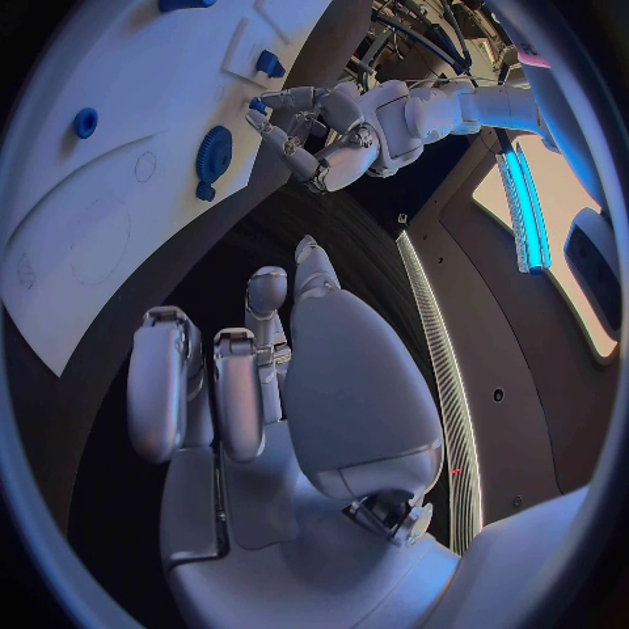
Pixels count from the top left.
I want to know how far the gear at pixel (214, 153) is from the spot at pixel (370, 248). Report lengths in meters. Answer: 1.89m
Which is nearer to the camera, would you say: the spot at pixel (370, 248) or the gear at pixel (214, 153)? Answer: the gear at pixel (214, 153)
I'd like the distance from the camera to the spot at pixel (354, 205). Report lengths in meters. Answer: 2.32m
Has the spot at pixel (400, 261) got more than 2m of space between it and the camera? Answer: yes
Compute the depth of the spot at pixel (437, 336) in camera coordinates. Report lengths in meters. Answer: 1.63m
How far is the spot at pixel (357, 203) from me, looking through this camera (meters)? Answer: 2.44m
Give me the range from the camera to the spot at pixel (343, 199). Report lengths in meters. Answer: 2.13m
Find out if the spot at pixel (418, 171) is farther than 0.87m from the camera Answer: yes
